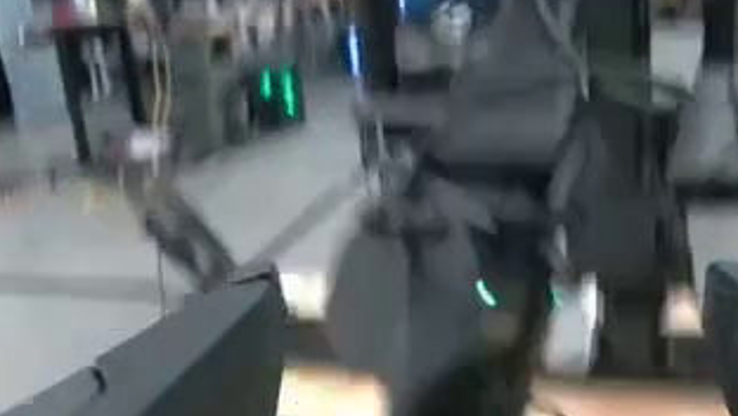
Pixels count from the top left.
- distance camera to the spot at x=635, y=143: 534 mm
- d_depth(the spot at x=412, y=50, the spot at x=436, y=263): 768 mm
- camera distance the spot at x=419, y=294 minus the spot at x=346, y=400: -370 mm
